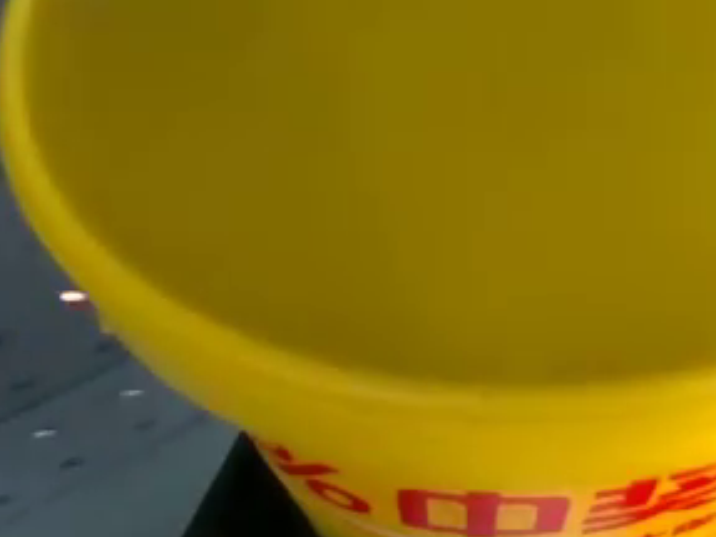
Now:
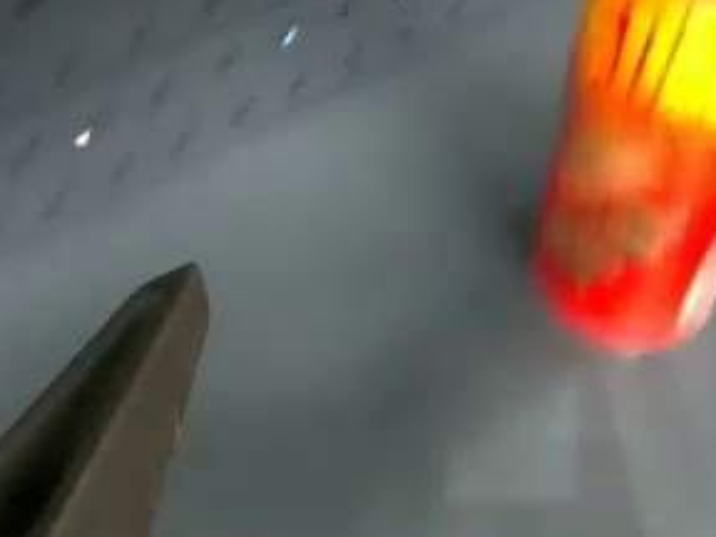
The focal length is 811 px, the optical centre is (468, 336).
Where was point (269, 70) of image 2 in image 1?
[145, 402]
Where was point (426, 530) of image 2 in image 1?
out of view
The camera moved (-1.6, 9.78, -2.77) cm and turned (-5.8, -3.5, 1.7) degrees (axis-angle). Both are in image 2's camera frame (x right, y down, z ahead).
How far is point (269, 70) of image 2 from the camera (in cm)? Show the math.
Same point in image 1: (145, 402)
Lens distortion: small
Without the rotation = (145, 402) rotated by (5.8, 3.5, -1.7) degrees = (203, 328)
Disparity in y = 328 − 70 = 258 px
Pixels from centre = 328 − 336 = -8 px
Depth = (focal length × move down − pixels from centre × move ahead) ÷ disparity = (811 × 9.78 − (-8) × (-2.77)) ÷ 258 = (7931.58 − 22.16) ÷ 258 = 7909.42 ÷ 258 = 30.7 cm
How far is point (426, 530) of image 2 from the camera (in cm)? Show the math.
Same point in image 1: out of view, so can't triangulate
Depth ≈ 23.8 cm
